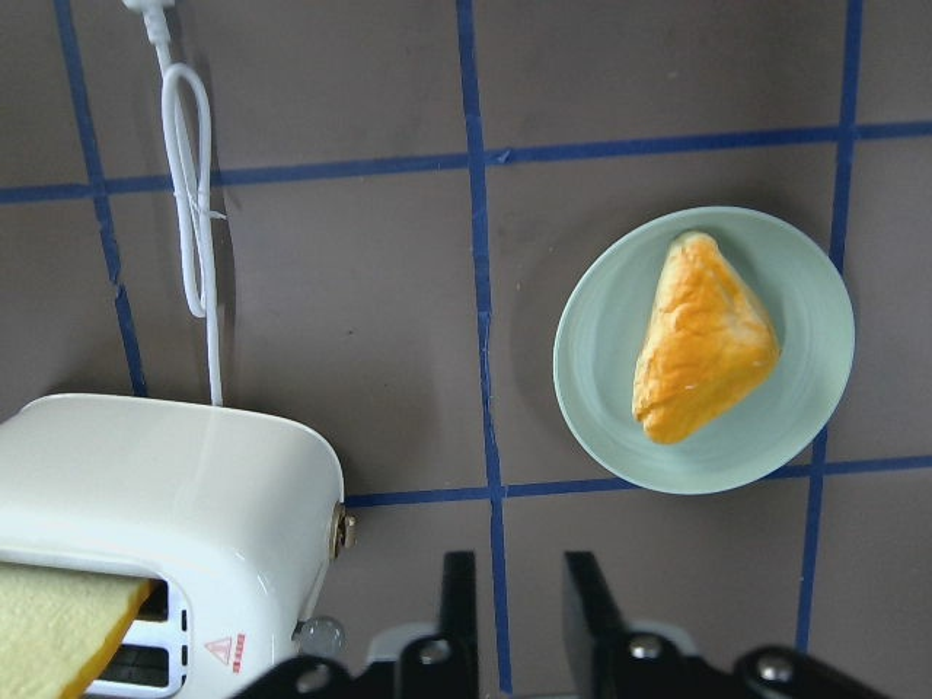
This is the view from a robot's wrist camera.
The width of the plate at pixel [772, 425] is 0.198 m.
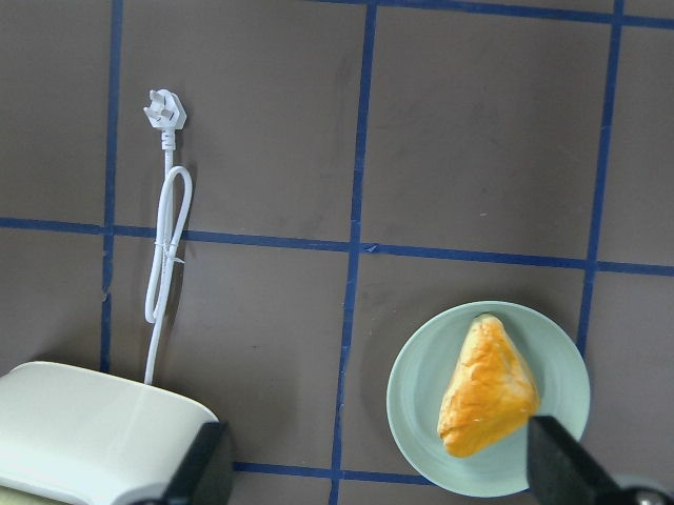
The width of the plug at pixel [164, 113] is 0.036 m.
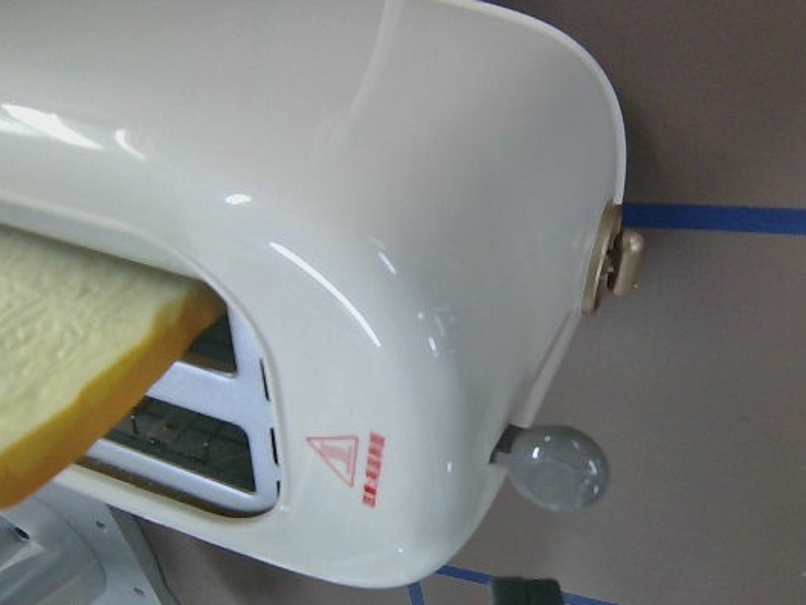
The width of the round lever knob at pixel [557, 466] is 0.023 m.
